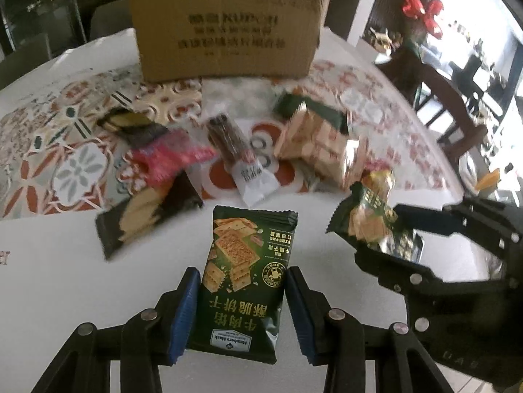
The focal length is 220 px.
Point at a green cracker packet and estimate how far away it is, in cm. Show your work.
Location: (241, 287)
Edges: (203, 273), (283, 287)
Size in pixels = sqrt((283 - 203)^2 + (287 - 273)^2) = 81 px
Physical size: about 4.3 cm
Depth = focal length * physical size / size in pixels = 220 * 4.3 / 81 = 11.7 cm
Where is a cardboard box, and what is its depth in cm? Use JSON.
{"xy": [233, 24], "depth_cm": 18.8}
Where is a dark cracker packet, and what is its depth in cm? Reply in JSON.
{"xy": [150, 207], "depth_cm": 16.0}
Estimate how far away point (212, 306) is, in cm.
11.0
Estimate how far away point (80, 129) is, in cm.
21.4
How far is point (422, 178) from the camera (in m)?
0.213
